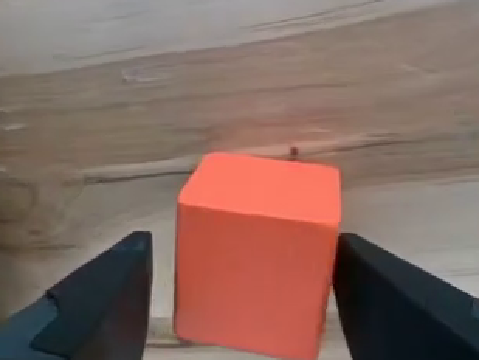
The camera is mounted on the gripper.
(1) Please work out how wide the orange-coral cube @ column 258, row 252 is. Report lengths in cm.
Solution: It measures about 3.0 cm.
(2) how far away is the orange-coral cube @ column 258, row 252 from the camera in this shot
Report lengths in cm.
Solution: 9.5 cm or so.
